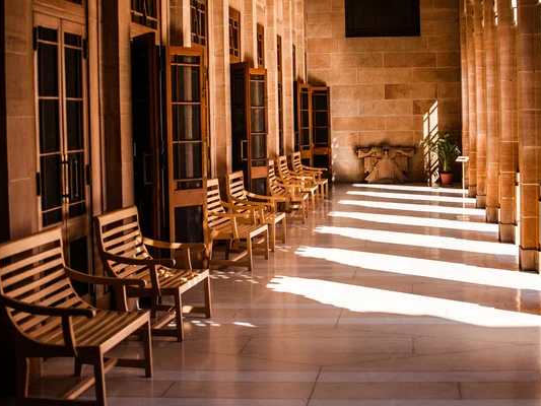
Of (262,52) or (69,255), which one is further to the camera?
(262,52)

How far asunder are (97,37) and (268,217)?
4.38m

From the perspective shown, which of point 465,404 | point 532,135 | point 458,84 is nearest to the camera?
point 465,404

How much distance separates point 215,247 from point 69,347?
279 inches

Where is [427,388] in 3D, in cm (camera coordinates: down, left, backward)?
(110, -94, -512)

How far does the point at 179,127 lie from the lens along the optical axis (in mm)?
8812

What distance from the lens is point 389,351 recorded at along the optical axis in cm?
600

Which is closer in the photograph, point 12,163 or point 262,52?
point 12,163

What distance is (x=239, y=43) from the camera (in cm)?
1363

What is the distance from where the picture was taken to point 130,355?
6073 millimetres

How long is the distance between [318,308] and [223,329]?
43.4 inches

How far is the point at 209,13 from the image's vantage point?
11618 millimetres

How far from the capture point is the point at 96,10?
7.25 meters

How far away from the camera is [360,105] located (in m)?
22.7

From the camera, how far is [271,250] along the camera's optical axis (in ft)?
36.2

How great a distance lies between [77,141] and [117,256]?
1.16 m

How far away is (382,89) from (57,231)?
17808mm

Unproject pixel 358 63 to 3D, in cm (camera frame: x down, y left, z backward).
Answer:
(-368, -233, -2263)

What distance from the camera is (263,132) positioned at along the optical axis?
1305cm

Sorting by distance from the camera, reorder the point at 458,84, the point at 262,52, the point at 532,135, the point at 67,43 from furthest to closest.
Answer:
the point at 458,84 → the point at 262,52 → the point at 532,135 → the point at 67,43

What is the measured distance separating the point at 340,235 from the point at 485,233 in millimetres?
2105

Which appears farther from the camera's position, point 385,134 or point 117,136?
point 385,134

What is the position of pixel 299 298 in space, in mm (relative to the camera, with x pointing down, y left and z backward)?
(885, -272, -7921)
